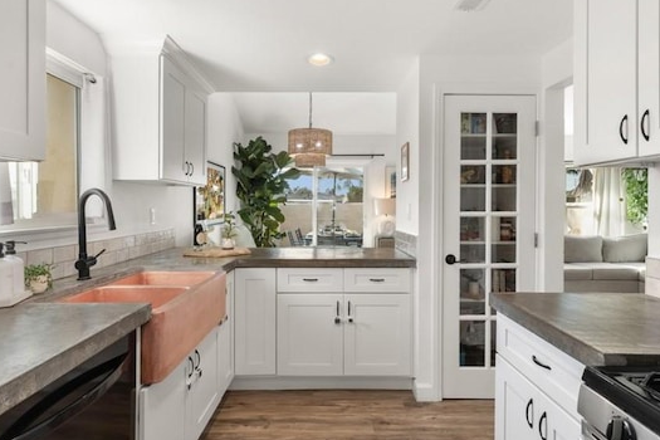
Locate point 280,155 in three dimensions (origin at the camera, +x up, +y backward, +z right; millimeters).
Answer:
(954, -6011, -720)

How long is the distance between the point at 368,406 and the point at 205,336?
130cm

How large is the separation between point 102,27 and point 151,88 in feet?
1.32

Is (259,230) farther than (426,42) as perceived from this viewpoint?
Yes

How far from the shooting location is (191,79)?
3.00 m

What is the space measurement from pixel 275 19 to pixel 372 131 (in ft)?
15.1

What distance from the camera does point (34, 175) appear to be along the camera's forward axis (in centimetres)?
193

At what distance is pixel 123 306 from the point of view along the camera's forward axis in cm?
143

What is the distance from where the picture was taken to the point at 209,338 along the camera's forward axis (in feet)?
7.39

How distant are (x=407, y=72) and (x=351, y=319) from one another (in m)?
1.86

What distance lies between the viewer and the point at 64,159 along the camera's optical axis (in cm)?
220

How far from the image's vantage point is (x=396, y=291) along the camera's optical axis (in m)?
2.90

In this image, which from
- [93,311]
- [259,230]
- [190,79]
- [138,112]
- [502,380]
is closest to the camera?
[93,311]

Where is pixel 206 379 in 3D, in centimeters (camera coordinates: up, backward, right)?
(-85, -221, -66)

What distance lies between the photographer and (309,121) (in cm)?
621

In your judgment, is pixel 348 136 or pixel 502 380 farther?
pixel 348 136

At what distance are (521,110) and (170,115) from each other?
7.69 feet

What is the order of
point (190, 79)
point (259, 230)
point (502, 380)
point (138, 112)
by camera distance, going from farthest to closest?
point (259, 230)
point (190, 79)
point (138, 112)
point (502, 380)

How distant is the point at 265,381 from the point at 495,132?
2.39 meters

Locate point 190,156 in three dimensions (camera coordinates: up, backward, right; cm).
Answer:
(48, -305, -104)

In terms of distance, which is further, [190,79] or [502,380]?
[190,79]

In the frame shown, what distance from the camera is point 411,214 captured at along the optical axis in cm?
309

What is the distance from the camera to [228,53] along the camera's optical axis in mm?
2657
